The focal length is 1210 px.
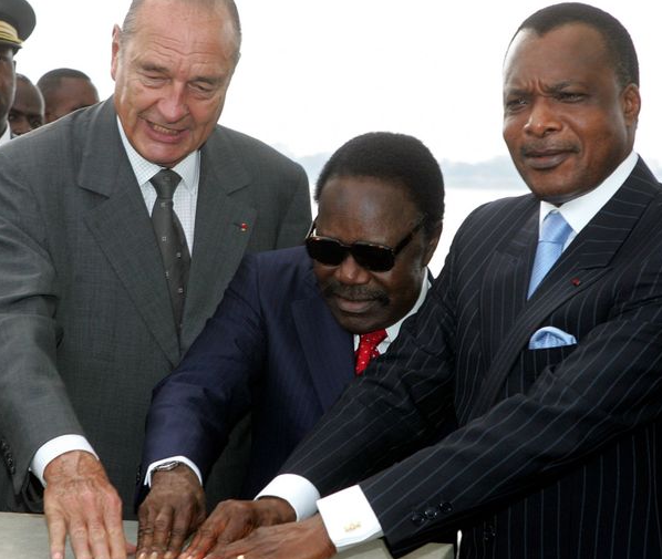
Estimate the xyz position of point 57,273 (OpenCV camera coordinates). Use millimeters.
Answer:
(-666, -13, 2935)

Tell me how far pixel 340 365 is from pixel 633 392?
85 centimetres

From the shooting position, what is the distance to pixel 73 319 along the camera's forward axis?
2.95 m

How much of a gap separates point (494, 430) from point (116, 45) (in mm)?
1497

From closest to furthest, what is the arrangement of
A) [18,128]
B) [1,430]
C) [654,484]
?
[654,484] < [1,430] < [18,128]

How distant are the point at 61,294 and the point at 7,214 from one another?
9.2 inches

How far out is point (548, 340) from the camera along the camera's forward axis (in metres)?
2.32

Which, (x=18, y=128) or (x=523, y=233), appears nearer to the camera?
(x=523, y=233)

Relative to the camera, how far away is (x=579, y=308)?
230cm

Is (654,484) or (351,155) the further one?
(351,155)

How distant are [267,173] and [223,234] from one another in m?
0.29

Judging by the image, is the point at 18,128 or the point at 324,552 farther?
the point at 18,128

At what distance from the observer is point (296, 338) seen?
290 cm

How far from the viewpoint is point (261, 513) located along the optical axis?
2.42 m

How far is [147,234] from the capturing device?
3015 millimetres

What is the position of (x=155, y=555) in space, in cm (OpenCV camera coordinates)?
(-33, 51, 224)

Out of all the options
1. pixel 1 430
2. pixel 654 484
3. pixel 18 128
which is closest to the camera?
pixel 654 484

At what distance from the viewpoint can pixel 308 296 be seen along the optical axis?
2.94 metres

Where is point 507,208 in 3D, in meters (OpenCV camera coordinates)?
(0.40, -0.16, 2.72)

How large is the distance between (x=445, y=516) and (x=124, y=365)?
3.42 ft

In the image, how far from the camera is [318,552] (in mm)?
2218

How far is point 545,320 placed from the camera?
2317 mm

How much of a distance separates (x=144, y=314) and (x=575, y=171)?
3.72 ft
